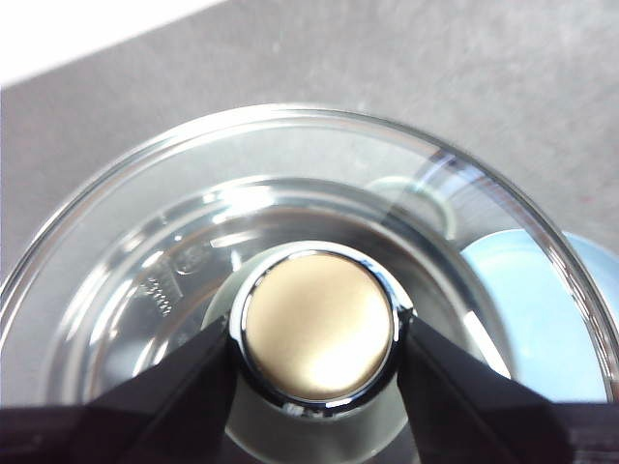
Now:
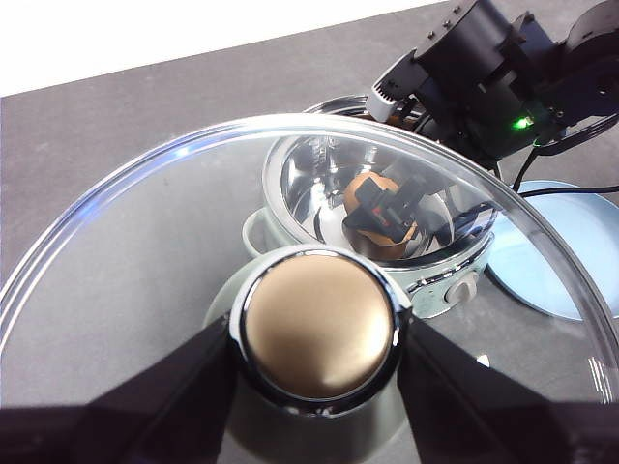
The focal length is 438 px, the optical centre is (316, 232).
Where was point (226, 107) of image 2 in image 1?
[5, 201]
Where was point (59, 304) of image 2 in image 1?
out of view
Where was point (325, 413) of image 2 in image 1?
moved
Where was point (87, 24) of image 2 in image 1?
out of view
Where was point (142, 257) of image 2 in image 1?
out of view
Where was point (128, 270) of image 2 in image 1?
out of view
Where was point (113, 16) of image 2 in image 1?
out of view
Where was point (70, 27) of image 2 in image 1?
out of view
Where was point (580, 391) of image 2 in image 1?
out of view
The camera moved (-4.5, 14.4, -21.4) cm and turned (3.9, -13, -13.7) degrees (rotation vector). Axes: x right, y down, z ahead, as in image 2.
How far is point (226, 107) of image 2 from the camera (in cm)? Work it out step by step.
In image 1: (5, 201)
Lens distortion: small
Corrected for the turn = (5, 201) rotated by (-3.9, 13, 13.7) degrees = (147, 180)
Shift in x = 147 - 226 = -79 px
Pixels from centre = 147 - 316 = -169 px
Depth = (focal length * move right - pixels from centre * move ahead) / shift = (438 * (-4.5) - (-169) * (-21.4)) / (-79) = (-1971 - 3616.6) / (-79) = -5587.6 / (-79) = 70.7 cm
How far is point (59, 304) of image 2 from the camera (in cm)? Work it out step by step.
In image 1: out of view, so can't triangulate
Estimated depth: about 50.3 cm
